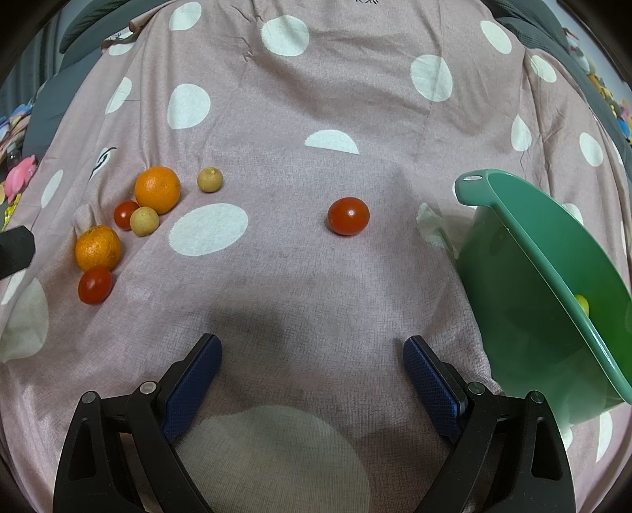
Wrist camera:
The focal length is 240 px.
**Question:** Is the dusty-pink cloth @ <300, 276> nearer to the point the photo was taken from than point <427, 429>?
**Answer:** no

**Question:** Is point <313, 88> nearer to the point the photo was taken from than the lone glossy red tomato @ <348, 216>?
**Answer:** no

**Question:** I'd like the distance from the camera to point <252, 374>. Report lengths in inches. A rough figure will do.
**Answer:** 4 in or so.

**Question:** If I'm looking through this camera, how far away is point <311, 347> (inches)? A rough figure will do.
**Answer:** Around 5 in.

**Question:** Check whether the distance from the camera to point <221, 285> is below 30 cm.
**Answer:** yes

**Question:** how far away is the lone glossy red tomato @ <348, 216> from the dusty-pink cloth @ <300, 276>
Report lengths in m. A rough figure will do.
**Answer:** Around 0.06 m, point to point.

